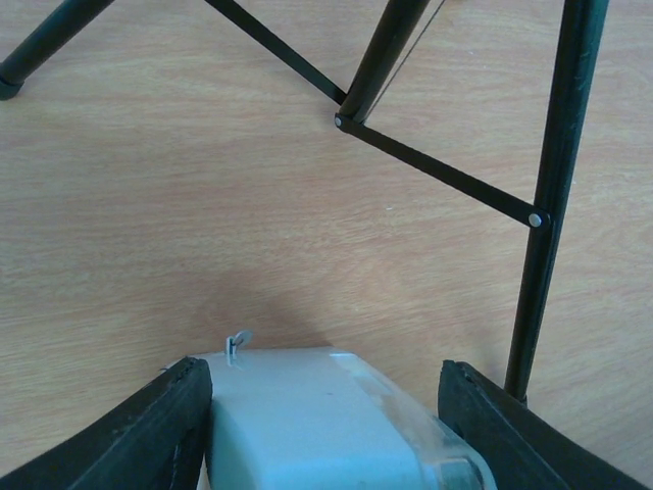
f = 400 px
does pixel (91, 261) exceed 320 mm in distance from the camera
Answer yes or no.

no

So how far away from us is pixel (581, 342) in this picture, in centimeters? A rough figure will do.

approx. 31 cm

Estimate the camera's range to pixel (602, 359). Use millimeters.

approx. 305 mm

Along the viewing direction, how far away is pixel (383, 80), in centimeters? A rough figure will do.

approx. 24 cm

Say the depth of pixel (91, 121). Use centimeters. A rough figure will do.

approx. 27 cm

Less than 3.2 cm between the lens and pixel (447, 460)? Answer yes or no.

no

